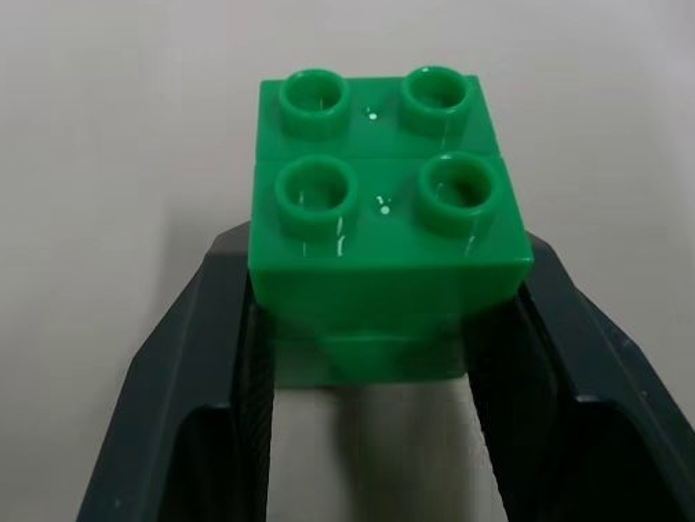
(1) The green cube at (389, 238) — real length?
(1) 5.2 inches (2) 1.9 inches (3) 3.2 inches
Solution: 2
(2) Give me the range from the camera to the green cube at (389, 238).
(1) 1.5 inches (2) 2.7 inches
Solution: 2
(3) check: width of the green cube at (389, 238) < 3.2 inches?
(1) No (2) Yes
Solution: 2
